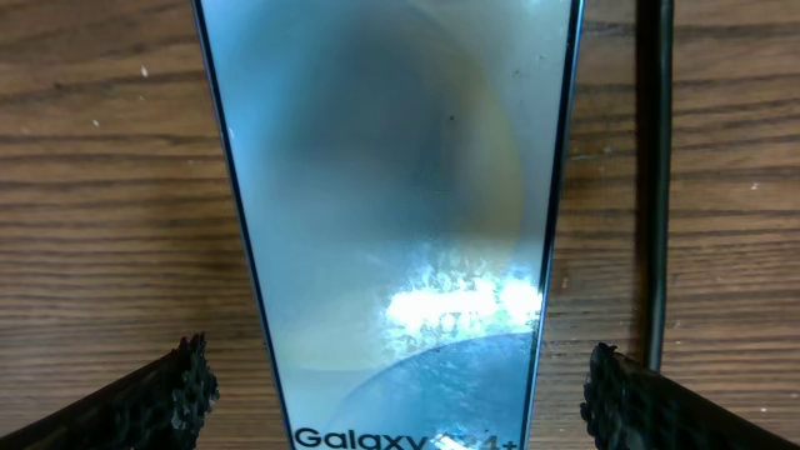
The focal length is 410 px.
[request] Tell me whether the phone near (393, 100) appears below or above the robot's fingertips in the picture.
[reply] The phone near (393, 100) appears above the robot's fingertips in the picture.
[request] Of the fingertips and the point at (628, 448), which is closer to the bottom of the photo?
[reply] The point at (628, 448) is closer to the bottom edge than the fingertips.
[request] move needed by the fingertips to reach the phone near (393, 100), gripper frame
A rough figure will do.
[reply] Move the gripper 0 centimeters left, 6 centimeters up and 2 centimeters forward.
